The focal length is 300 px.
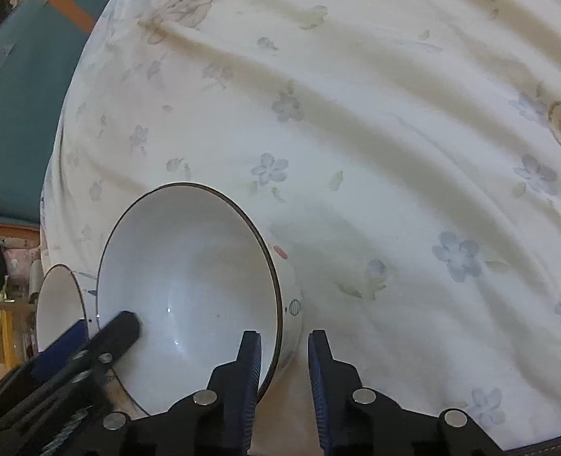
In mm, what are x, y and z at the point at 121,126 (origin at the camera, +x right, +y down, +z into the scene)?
(-150, -101, 249)

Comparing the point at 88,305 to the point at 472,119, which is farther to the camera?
the point at 88,305

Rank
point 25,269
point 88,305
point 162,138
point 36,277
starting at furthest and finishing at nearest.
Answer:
point 25,269 > point 36,277 > point 162,138 > point 88,305

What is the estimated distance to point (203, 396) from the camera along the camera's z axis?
75 mm

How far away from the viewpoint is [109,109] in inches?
10.53

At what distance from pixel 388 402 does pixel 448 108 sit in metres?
0.130

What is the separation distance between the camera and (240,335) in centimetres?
15.1

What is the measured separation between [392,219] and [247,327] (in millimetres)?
89

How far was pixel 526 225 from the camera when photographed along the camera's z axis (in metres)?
0.099

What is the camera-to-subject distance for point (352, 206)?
14.0 centimetres

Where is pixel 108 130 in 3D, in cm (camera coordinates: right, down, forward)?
(-17.3, -10.4, 26.0)

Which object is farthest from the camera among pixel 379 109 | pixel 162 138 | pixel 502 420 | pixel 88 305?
pixel 162 138

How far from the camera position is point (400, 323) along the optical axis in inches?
4.73

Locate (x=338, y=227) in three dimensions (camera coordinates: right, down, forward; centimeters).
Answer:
(2.7, 0.0, 14.2)

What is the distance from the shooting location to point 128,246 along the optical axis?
5.89 inches

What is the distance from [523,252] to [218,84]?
0.682 feet

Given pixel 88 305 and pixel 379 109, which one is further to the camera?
pixel 88 305

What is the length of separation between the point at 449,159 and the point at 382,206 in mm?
39

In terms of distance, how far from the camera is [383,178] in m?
0.134

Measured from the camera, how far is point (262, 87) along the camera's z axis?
6.90 inches

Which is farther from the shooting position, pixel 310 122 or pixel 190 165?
pixel 190 165

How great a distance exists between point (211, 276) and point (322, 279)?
0.061 meters
